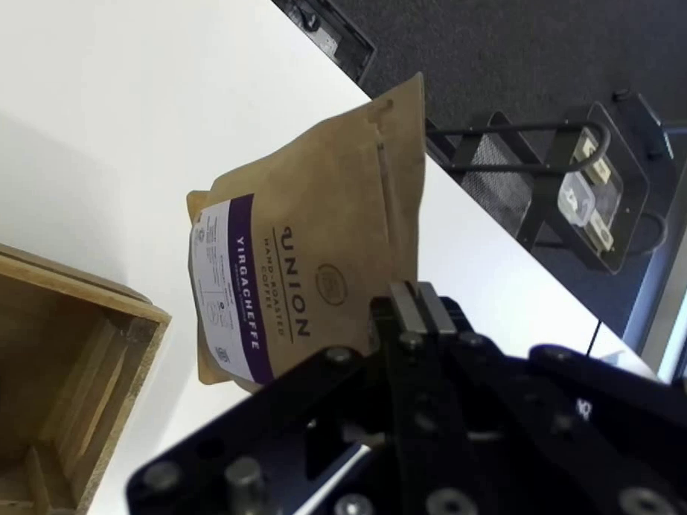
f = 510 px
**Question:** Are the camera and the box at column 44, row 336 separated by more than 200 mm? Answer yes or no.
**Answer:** Yes

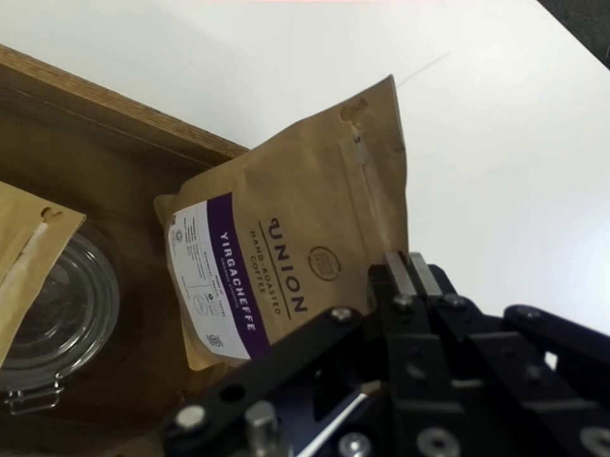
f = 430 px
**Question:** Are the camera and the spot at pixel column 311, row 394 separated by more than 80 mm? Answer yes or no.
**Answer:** Yes

